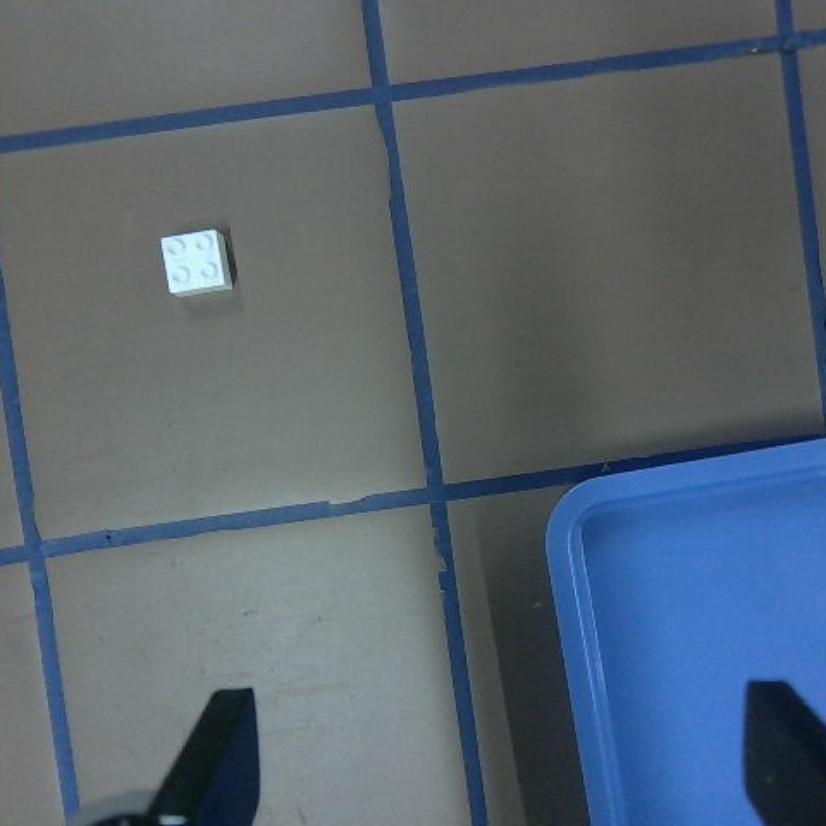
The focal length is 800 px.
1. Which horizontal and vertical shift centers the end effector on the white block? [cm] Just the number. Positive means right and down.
[-14.9, -10.9]
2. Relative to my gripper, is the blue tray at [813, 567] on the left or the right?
right
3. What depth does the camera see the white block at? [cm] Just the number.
45.2
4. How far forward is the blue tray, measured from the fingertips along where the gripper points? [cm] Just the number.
31.3
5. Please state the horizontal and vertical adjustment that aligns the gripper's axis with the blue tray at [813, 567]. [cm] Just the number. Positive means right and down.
[21.2, 6.8]
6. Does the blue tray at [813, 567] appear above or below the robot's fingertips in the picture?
above
